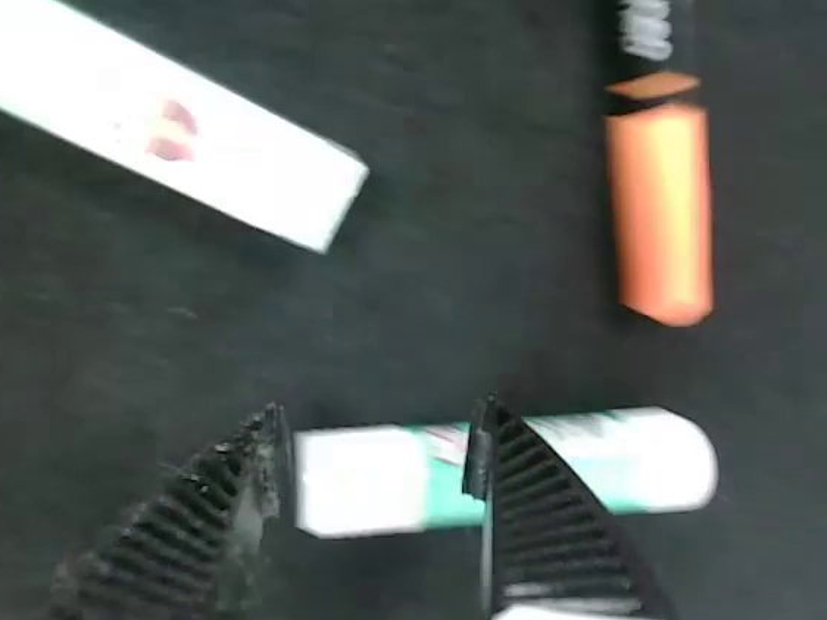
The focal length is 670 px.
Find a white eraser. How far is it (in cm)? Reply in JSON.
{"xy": [150, 130], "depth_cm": 11.0}
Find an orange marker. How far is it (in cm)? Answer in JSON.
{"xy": [658, 203], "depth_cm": 13.0}
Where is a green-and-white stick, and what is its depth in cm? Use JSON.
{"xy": [592, 461], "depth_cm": 14.0}
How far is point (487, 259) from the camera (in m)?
0.136
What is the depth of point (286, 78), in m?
0.119
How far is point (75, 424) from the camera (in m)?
0.138
